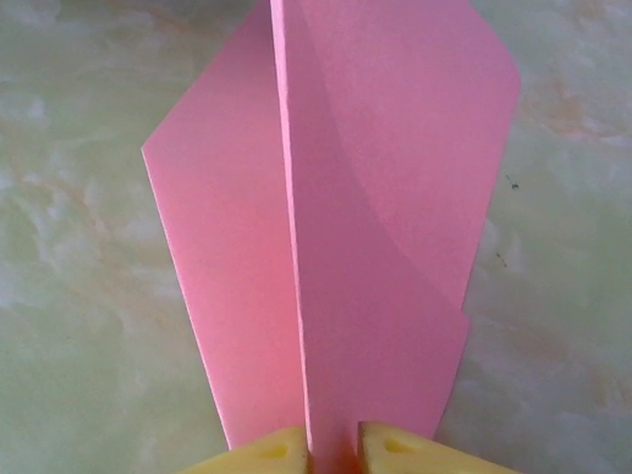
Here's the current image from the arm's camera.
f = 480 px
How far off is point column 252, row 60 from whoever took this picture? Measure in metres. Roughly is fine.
0.16 m
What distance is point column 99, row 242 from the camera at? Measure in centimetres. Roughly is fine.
12 cm
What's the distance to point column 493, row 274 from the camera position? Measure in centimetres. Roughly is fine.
14 cm
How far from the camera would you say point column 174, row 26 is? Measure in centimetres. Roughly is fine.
16 cm
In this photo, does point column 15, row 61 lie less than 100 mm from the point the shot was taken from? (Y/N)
N
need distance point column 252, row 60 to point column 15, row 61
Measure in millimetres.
68 mm
